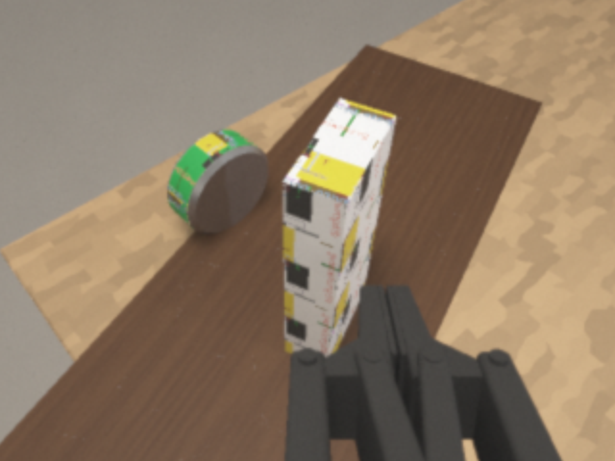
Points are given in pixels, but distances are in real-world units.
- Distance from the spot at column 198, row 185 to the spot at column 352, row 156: 17.0 cm
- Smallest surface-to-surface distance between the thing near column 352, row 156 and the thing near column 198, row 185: 8.9 cm
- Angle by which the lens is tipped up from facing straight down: 38°
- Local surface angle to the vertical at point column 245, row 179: 0°
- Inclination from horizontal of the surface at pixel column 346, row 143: 0°
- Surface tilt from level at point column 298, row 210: 90°
